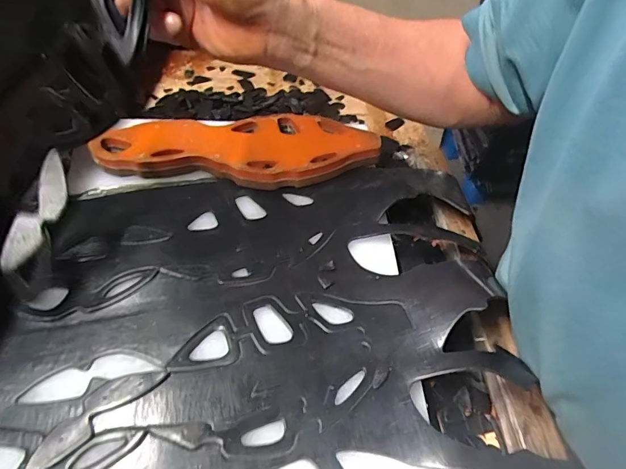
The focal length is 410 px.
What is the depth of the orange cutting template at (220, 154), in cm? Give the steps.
Opposite edges: (93, 160), (382, 147)
Actual size ≈ 32.9 cm
Size in pixels = √((382 − 93)² + (160 − 147)²) = 289 px
Distance = focal length × actual size / size in pixels = 410 × 32.9 / 289 = 46.7 cm
